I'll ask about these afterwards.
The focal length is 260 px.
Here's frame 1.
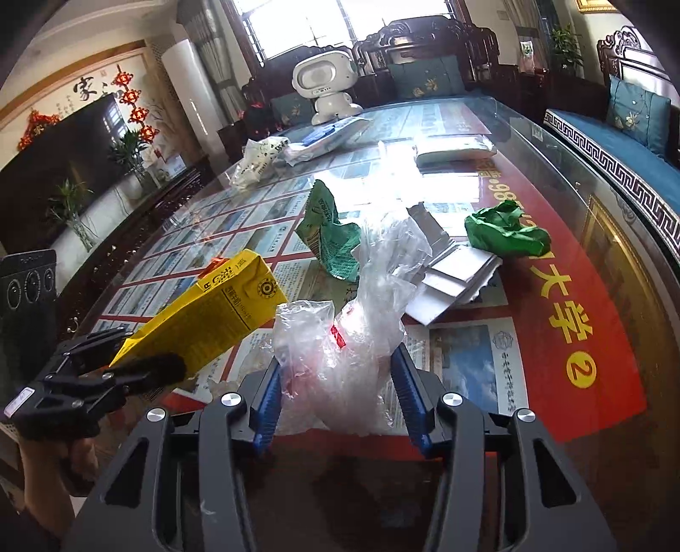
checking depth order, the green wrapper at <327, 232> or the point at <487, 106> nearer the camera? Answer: I'd say the green wrapper at <327, 232>.
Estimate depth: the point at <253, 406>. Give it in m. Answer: 0.075 metres.
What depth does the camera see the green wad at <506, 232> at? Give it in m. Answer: About 0.150 metres.
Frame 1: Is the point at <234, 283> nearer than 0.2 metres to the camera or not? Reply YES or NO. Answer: YES
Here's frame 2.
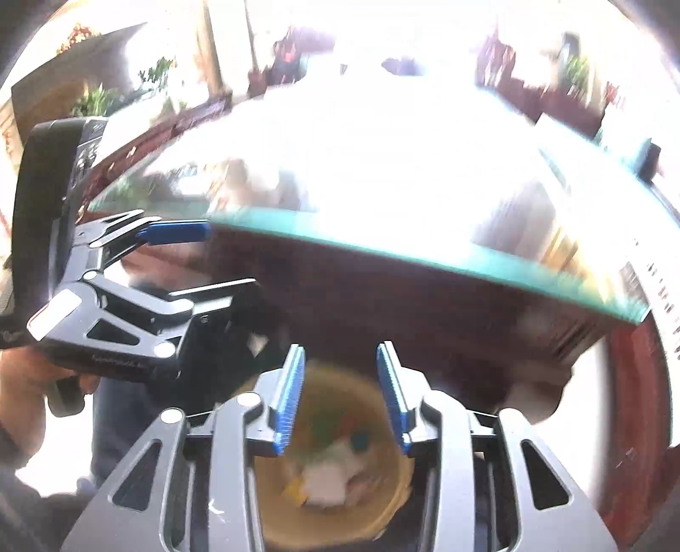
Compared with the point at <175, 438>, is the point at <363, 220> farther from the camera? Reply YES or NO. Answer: YES
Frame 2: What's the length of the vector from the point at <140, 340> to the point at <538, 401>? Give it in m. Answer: My estimate is 0.431 metres.
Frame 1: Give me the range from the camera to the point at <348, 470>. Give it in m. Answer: The point at <348, 470> sits about 0.112 metres away.
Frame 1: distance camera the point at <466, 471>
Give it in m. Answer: The point at <466, 471> sits about 0.045 metres away.
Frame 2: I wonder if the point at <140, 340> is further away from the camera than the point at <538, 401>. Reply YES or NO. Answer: NO
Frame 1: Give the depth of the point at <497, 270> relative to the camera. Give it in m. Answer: That's 0.171 metres.
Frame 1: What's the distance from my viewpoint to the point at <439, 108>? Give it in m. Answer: I'd estimate 0.664 metres.
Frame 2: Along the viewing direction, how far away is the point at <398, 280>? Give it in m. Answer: Approximately 0.234 metres.
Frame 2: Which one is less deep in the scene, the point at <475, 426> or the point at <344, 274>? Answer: Going with the point at <475, 426>.
